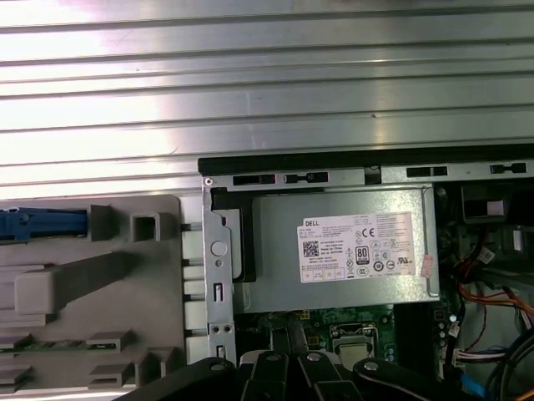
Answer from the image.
object length the white sticker located at (353, 246) (millimetres) = 76
the white sticker located at (353, 246) - width (millimetres) = 42
sensor-to-white sticker located at (353, 246) distance (millimetres) = 218
